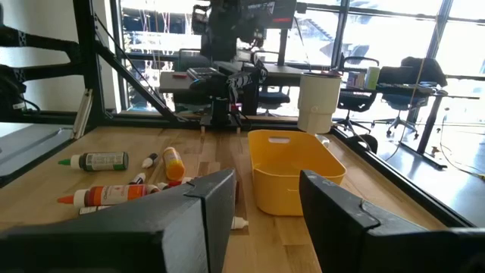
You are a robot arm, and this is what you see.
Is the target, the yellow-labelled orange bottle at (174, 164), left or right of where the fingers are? left
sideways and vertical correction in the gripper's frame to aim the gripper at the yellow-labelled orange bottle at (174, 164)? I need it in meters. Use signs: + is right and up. -0.15, -0.15
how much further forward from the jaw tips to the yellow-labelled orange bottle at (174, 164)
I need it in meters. 0.31
